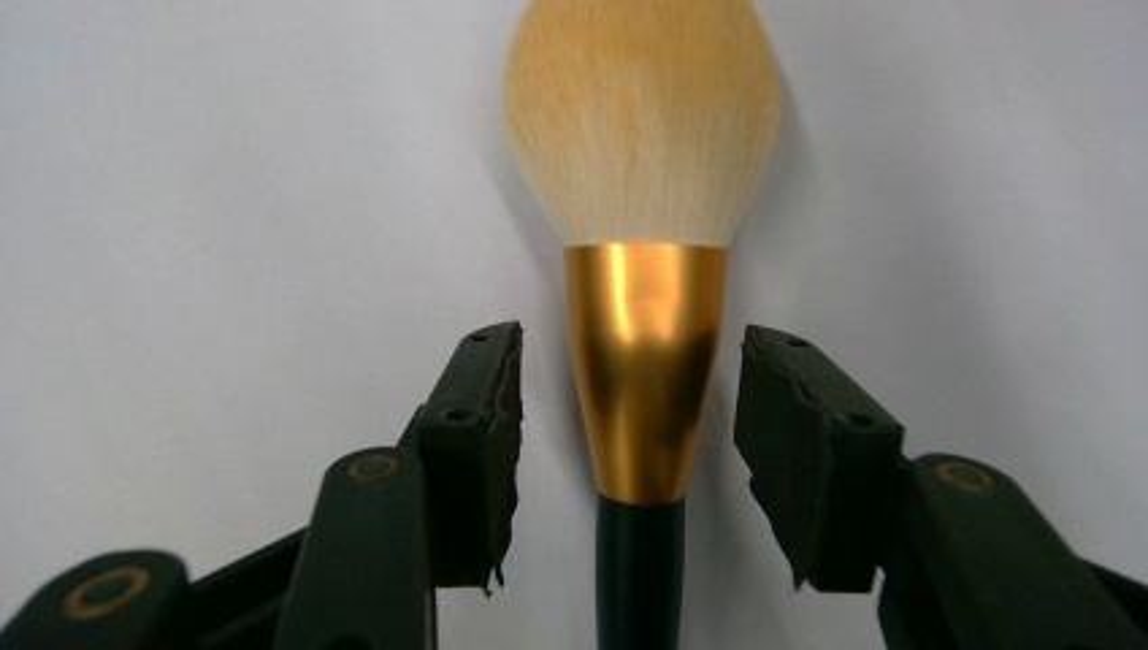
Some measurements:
Can you estimate how wide the gold ferrule actually is (cm)? Number only.

2.0

